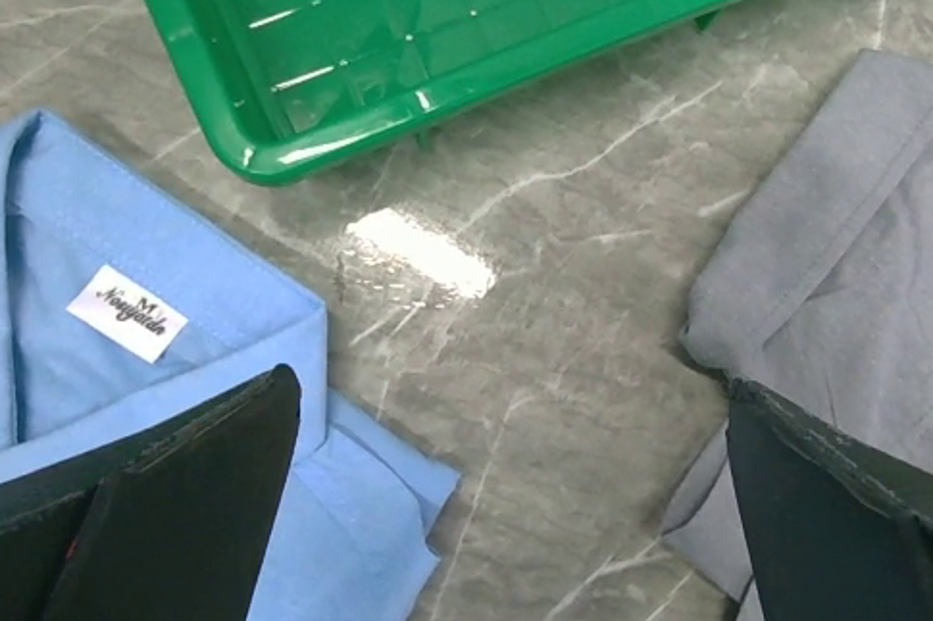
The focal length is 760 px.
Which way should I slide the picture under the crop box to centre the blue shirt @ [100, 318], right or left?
Right
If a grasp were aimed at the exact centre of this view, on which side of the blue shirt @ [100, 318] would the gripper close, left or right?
Right
